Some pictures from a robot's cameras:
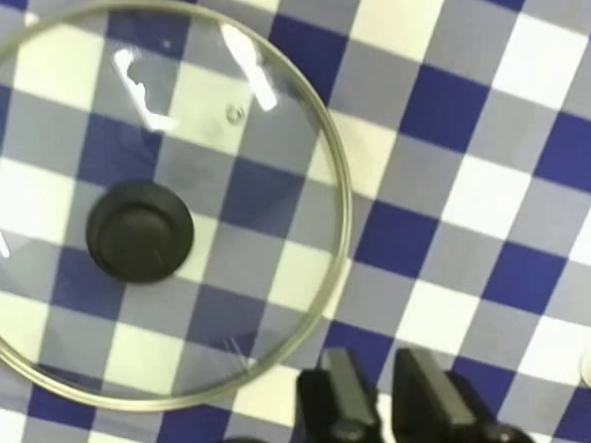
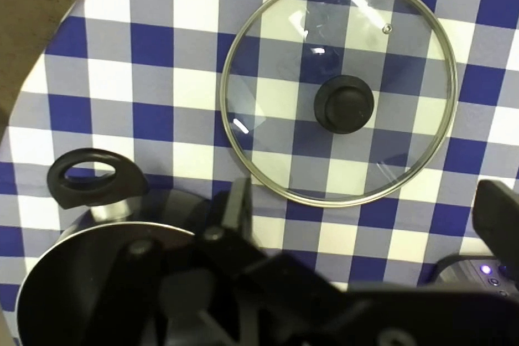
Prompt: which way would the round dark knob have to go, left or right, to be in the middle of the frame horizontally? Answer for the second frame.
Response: left

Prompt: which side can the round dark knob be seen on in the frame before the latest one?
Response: left

